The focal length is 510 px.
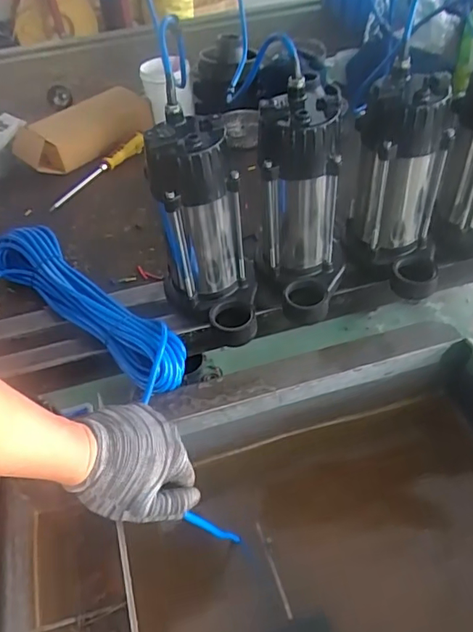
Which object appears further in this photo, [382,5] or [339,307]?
[382,5]

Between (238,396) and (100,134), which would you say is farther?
(100,134)

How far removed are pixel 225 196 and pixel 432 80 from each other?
25.8cm

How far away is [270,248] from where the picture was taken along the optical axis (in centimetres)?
64.2

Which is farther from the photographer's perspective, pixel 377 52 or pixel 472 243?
pixel 377 52

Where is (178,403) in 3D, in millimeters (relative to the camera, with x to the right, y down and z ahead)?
(-66, 99, 574)

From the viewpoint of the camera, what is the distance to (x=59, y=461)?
1.289ft

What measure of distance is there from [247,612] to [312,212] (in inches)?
17.74

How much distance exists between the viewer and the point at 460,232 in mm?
678

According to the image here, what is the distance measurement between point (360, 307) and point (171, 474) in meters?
0.369

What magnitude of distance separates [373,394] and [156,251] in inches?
14.91

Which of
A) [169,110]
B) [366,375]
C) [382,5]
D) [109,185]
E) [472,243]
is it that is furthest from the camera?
[382,5]

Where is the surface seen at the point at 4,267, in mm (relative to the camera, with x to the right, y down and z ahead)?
(-326, -68, 711)

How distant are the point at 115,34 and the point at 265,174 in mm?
959

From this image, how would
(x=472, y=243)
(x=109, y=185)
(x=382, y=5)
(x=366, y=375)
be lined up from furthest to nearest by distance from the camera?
(x=382, y=5) > (x=109, y=185) > (x=472, y=243) > (x=366, y=375)

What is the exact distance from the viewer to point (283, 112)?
535 mm

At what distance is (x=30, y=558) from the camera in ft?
1.789

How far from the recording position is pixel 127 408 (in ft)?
1.642

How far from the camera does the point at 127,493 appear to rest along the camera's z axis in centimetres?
43.2

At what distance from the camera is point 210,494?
681 mm

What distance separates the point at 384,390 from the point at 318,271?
0.564 feet

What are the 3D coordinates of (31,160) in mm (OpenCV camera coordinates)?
(-374, -283, 924)

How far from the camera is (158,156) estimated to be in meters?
0.511
